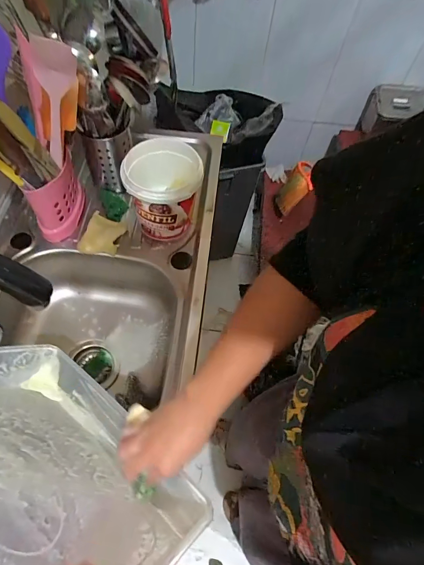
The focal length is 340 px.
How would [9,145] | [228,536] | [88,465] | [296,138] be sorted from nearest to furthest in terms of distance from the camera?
1. [88,465]
2. [9,145]
3. [228,536]
4. [296,138]

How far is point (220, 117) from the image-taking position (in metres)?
1.175

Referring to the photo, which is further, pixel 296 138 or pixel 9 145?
pixel 296 138

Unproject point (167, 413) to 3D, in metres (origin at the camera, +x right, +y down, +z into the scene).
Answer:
(-0.051, 0.150, 0.367)

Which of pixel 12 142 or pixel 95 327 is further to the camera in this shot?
pixel 95 327

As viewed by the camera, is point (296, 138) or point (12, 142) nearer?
point (12, 142)

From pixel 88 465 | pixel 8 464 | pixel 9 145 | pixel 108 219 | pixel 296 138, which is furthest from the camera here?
pixel 296 138

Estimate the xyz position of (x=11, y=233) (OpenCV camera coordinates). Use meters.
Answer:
(-0.383, -0.091, 0.627)

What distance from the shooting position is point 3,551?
0.262 m

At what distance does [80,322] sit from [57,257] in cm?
13.4

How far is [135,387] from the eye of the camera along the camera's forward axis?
58.9 centimetres

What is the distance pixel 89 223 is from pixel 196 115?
2.717 ft

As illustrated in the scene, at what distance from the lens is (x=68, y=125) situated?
511mm

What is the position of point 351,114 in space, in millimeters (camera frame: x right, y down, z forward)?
(532, -641, 1484)

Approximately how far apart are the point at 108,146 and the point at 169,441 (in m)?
0.506

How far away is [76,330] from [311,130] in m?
1.319

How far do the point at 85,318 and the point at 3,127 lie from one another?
0.366 metres

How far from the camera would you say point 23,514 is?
297 millimetres

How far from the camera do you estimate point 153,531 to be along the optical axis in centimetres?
34.5

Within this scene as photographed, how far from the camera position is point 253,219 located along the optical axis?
1.737m

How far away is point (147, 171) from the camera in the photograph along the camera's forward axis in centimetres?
64.1

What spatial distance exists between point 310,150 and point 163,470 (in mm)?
1579

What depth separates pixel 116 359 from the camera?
643 millimetres
